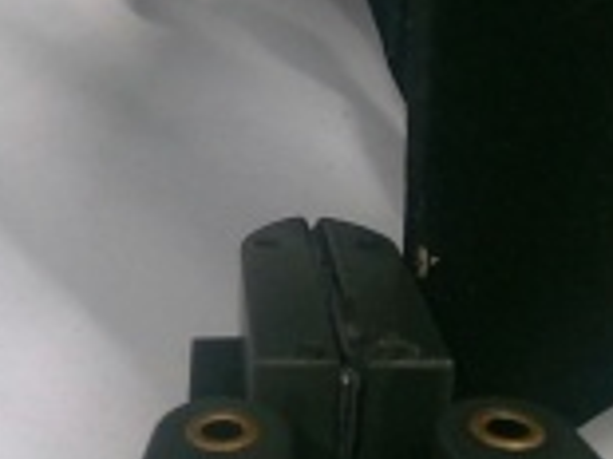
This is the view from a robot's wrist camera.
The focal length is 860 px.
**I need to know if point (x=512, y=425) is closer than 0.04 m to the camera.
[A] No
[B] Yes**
[A] No

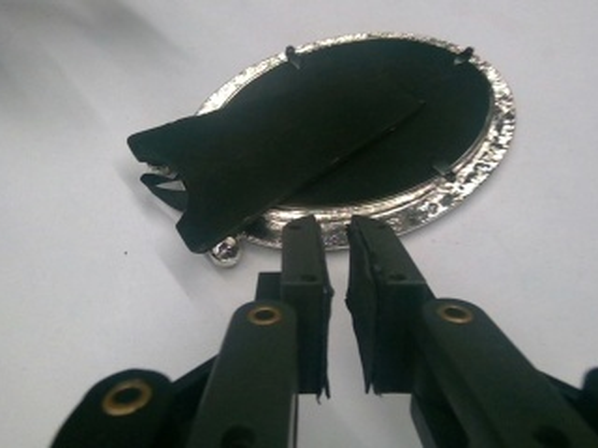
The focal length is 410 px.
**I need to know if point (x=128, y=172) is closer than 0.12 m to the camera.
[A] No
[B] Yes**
[A] No

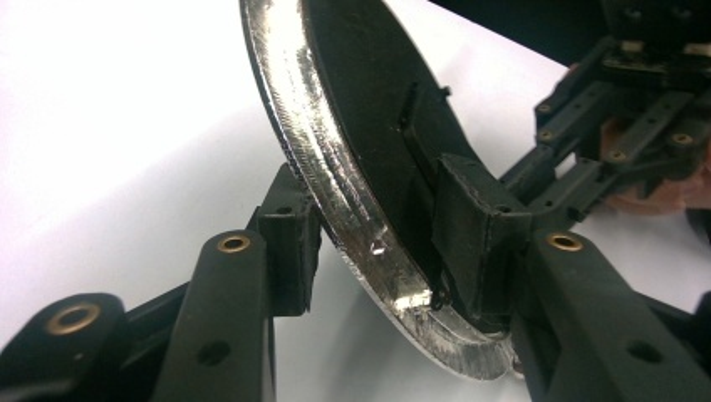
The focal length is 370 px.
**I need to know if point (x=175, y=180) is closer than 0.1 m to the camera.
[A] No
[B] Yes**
[A] No

